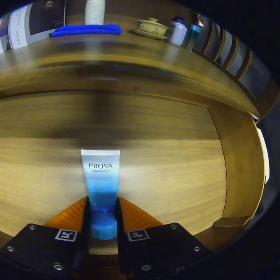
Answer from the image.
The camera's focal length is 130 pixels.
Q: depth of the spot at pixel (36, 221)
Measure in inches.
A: 3.5 in, roughly.
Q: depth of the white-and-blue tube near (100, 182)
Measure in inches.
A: 5.0 in, roughly.
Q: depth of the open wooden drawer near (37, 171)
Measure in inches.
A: 4.6 in, roughly.
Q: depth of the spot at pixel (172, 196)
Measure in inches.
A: 6.5 in, roughly.
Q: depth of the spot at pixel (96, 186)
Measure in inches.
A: 4.9 in, roughly.
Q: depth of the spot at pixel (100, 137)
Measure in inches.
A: 6.5 in, roughly.
